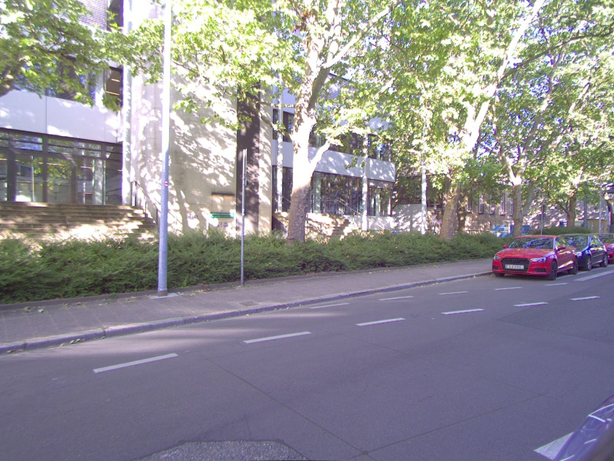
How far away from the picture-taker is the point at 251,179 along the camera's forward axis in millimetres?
19041

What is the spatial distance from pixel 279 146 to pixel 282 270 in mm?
12366

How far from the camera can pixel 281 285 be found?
9.35 metres

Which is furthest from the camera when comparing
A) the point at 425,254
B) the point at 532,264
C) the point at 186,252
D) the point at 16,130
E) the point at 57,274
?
the point at 16,130

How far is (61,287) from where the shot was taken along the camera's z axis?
7.04m

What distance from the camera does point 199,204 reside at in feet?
56.3

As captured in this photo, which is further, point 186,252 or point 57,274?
point 186,252

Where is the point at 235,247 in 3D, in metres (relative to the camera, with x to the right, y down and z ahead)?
(-1.99, 0.44, 10.54)

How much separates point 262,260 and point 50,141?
18.4 m

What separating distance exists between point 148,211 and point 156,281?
9.17 m

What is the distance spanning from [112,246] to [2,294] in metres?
2.64

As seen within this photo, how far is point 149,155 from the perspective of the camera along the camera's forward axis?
16.3 m

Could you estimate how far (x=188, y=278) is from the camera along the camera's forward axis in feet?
28.2

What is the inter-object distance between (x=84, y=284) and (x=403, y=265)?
1029 centimetres

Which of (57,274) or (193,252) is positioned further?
(193,252)

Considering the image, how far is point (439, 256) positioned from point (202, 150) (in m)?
11.2

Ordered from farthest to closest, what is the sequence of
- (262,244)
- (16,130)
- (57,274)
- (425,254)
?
(16,130), (425,254), (262,244), (57,274)

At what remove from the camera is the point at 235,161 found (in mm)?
18351

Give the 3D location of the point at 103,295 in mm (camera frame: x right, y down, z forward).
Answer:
(-3968, 1211, 7294)

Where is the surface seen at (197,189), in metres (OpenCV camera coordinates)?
(-4.97, -1.76, 17.09)

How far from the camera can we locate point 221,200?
704 inches

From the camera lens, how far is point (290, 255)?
35.3 feet
